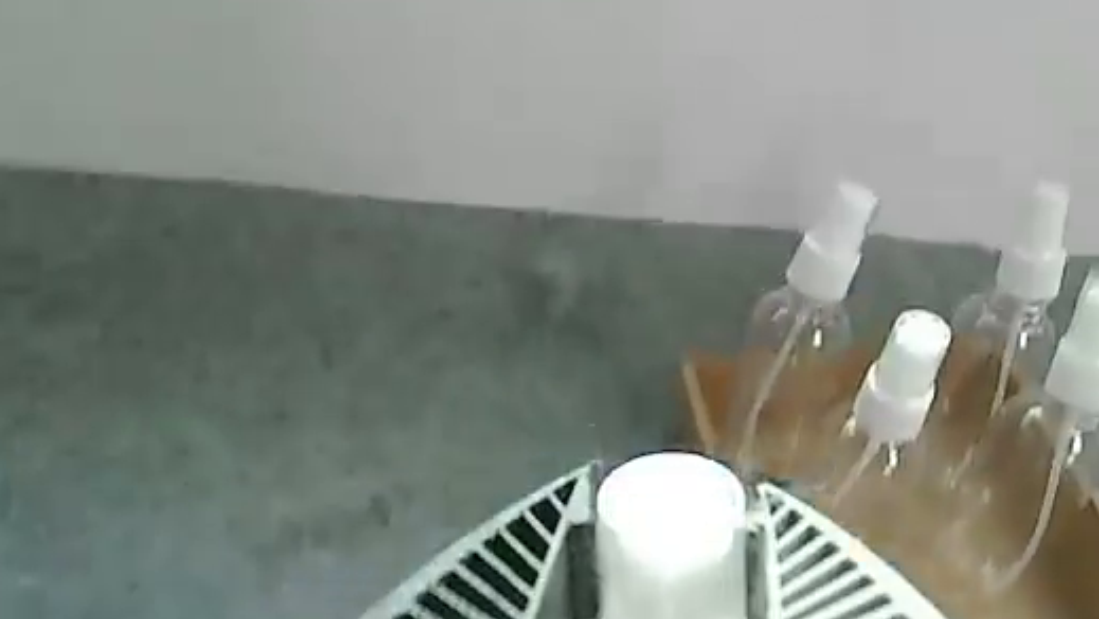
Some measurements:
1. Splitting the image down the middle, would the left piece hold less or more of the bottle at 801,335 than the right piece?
Less
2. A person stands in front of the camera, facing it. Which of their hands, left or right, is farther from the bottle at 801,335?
Right
